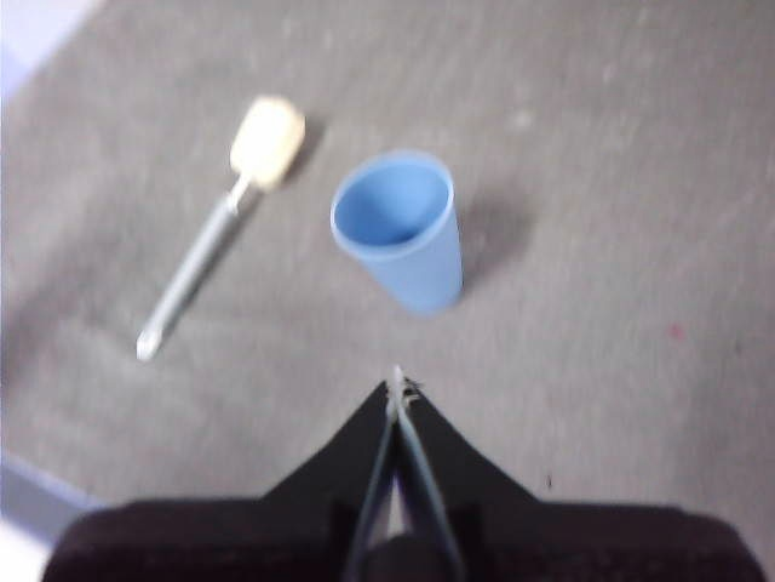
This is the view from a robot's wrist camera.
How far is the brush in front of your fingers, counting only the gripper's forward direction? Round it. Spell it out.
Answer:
Fifteen inches
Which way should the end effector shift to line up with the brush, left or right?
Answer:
Left
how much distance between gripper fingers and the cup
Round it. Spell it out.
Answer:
Eleven inches
